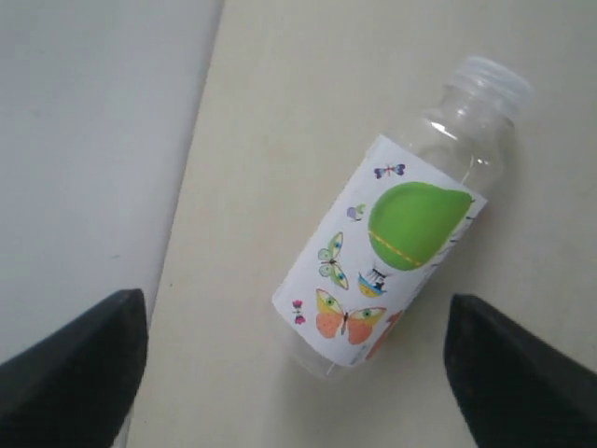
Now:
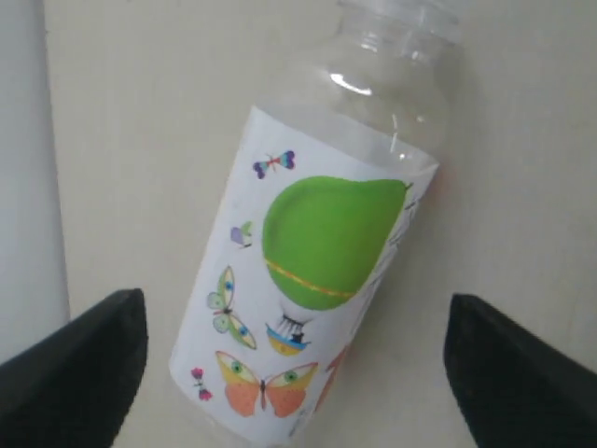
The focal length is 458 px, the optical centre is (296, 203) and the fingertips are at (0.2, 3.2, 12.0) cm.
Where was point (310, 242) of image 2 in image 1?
[402, 222]
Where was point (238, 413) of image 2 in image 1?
[322, 334]
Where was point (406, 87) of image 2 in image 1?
[479, 141]
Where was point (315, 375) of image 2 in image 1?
[381, 319]
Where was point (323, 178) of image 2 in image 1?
[420, 183]
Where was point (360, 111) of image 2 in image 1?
[449, 149]
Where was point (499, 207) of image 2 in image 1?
[525, 240]
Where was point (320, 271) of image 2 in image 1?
[405, 243]
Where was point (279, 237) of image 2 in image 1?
[382, 216]
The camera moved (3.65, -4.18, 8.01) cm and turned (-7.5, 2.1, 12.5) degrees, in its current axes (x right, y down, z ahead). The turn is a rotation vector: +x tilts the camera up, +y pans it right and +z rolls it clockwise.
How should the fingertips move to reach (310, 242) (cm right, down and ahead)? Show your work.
Match in image 1: (402, 222)
Lens distortion: small
Without the rotation = (402, 222) rotated by (7.5, -2.1, -12.5) degrees = (380, 141)
Shift in y = 141 − 242 = -101 px
Pixels from centre = 141 − 203 = -62 px
Depth = (focal length × move down − pixels from centre × move ahead) ÷ shift = (458 × (-4.18) − (-62) × 8.01) ÷ (-101) = (-1914.44 − (-496.62)) ÷ (-101) = -1417.82 ÷ (-101) = 14.0 cm
Right of the camera = (x − centre x) × depth ÷ focal length = (310 − 296) × 14.0 ÷ 458 = 0.4 cm
Down from the camera = (y − centre y) × depth ÷ focal length = (242 − 203) × 14.0 ÷ 458 = 1.2 cm
From the fingertips = (right, down, depth) − fingertips = (0.4, 1.2, 14.0) − (0.2, 3.2, 12.0) = (0.2, -2.0, 2.0) cm
Is that point where the fingertips would close? no
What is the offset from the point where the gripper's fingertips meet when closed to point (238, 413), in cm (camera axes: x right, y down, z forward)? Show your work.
Match in image 1: (322, 334)
Lens distortion: small
Without the rotation = (322, 334) rotated by (7.5, -2.1, -12.5) degrees = (325, 265)
Shift in y = 265 − 413 = -148 px
Pixels from centre = 265 − 203 = 62 px
Depth = (focal length × move down − pixels from centre × move ahead) ÷ shift = (458 × (-4.18) − 62 × 8.01) ÷ (-148) = (-1914.44 − 496.62) ÷ (-148) = -2411.06 ÷ (-148) = 16.3 cm
Right of the camera = (x − centre x) × depth ÷ focal length = (238 − 296) × 16.3 ÷ 458 = -2.1 cm
Down from the camera = (y − centre y) × depth ÷ focal length = (413 − 203) × 16.3 ÷ 458 = 7.5 cm
From the fingertips = (right, down, depth) − fingertips = (-2.1, 7.5, 16.3) − (0.2, 3.2, 12.0) = (-2.3, 4.3, 4.3) cm
Is that point where the fingertips would close? no
